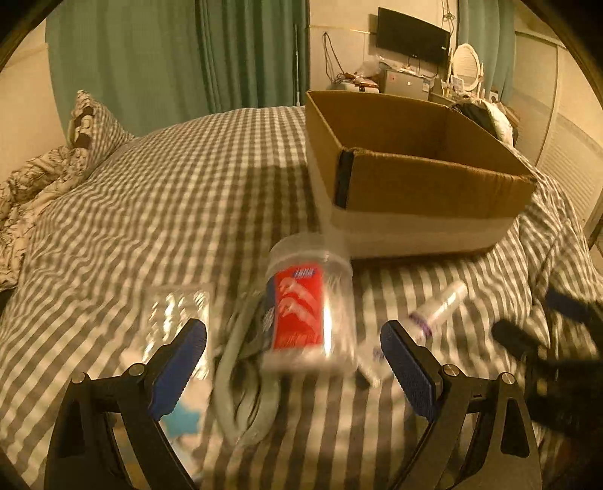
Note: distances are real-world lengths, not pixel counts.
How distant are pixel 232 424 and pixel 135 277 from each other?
0.16m

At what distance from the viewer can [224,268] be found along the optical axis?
205 millimetres

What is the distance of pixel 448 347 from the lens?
139 mm

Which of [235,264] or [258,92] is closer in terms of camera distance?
[235,264]

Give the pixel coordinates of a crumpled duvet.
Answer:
[26, 189]

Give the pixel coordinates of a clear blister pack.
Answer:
[177, 313]

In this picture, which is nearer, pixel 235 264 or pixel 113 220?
pixel 235 264

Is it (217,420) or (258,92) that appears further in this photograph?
(258,92)

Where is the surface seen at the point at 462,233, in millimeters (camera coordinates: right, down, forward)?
(142, -21, 156)

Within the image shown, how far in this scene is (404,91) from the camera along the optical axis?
4.091ft

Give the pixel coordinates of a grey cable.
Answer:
[241,381]

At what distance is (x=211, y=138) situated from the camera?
37.6 centimetres

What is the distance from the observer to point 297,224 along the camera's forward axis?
233mm

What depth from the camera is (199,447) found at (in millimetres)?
109

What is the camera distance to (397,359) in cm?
8.6

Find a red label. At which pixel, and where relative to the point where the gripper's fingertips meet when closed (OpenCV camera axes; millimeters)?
[310,305], offset (9, -9, -8)

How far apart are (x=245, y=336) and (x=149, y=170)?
33.5 cm

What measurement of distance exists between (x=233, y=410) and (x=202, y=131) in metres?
0.48

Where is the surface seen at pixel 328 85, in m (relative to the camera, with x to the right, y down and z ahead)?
(0.299, -1.466, 1.563)

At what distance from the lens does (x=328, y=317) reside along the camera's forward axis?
4.83 inches

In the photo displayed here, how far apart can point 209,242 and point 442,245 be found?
8.54 inches
